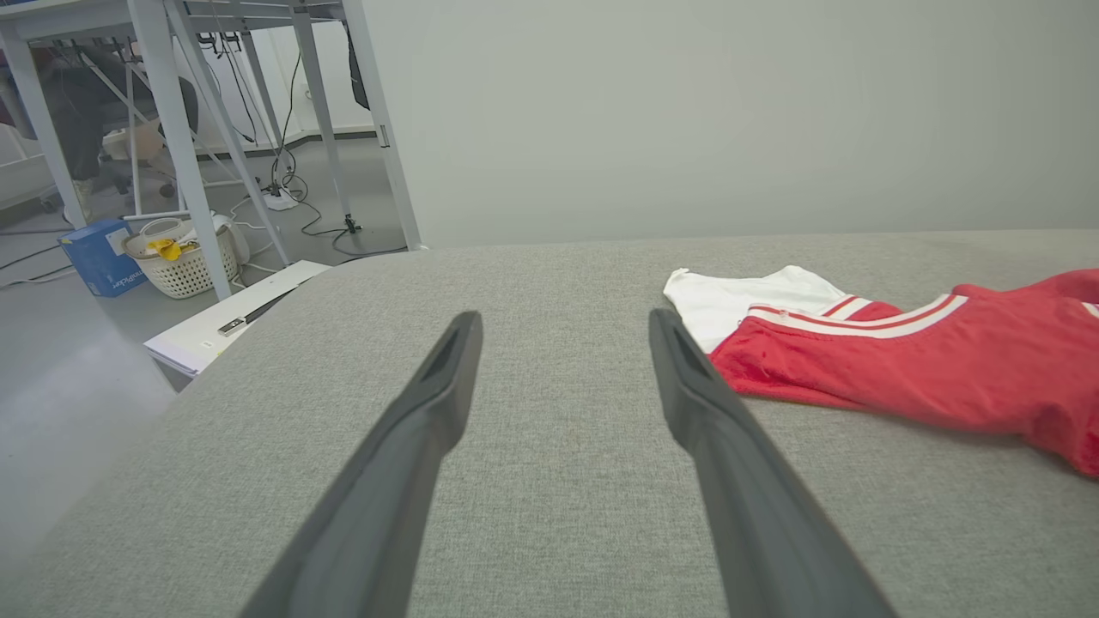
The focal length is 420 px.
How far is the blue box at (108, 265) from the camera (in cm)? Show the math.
True size ~ 19.3 cm
Endpoints: (89, 225), (122, 292)
Size in the image = sqrt((122 - 89)**2 + (292 - 225)**2) = 75 px
Depth = focal length * true size / size in the image = 420 * 19.3 / 75 = 108.1 cm
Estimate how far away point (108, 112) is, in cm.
156.0
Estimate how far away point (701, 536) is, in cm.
18.3
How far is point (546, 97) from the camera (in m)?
0.577
